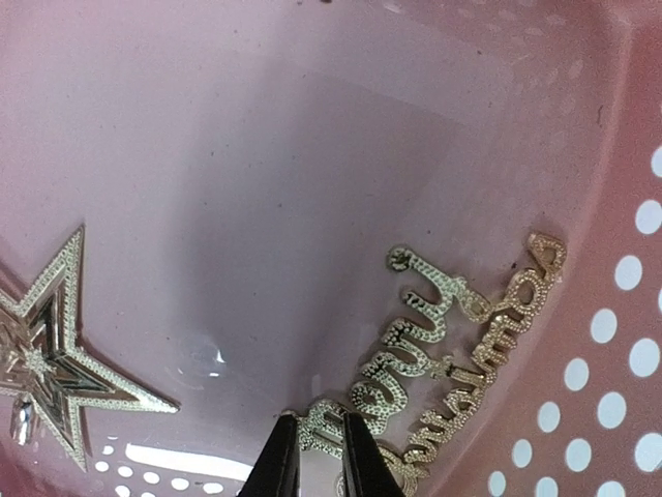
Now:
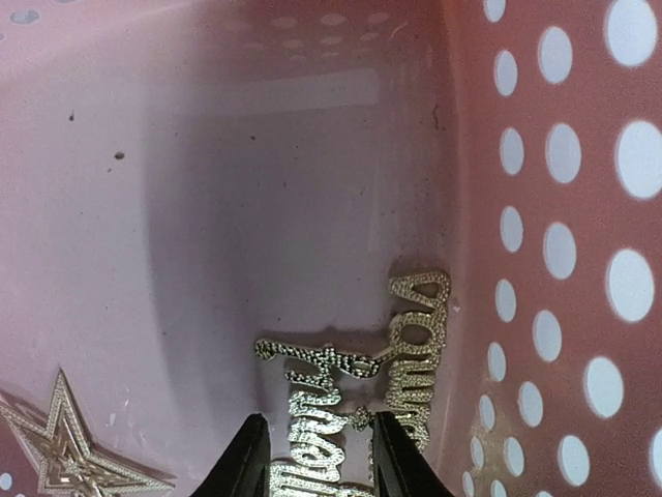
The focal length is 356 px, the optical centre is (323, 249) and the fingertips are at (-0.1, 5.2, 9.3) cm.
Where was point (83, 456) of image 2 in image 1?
[62, 348]
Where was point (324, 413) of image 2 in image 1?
[417, 351]
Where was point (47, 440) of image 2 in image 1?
[13, 318]
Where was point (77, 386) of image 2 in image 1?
[97, 253]
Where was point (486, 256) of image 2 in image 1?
[610, 237]
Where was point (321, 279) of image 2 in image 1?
[480, 207]
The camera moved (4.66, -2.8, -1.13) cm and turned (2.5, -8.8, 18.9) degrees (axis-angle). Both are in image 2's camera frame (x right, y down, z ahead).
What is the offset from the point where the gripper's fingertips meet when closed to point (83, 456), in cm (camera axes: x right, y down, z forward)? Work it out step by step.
Match in image 1: (62, 348)
Lens distortion: too large to triangulate
Depth ≈ 10.6 cm
Right of the camera ≈ -9.9 cm
Down from the camera ≈ 8.5 cm
Offset = (right, down, depth) − fingertips = (-9.9, 8.5, 10.6) − (-0.1, 5.2, 9.3) = (-9.8, 3.3, 1.3) cm
Between the fingers? no
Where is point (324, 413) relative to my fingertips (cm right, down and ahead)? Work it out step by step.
Match in image 1: (417, 351)
Lens distortion: small
Corrected for the turn = (417, 351) rotated by (-2.5, 8.8, -18.9) degrees = (513, 326)
Parallax in x = 513 − 324 = 189 px
Pixels from centre = 513 − 323 = 190 px
Depth = (focal length × move right − pixels from centre × move ahead) / parallax = (356 × 4.66 − 190 × (-1.13)) / 189 = (1658.96 − (-214.7)) / 189 = 1873.66 / 189 = 9.9 cm
Right of the camera ≈ 0.0 cm
Down from the camera ≈ 4.9 cm
Offset = (right, down, depth) − fingertips = (0.0, 4.9, 9.9) − (-0.1, 5.2, 9.3) = (0.1, -0.3, 0.6) cm
Between the fingers? maybe
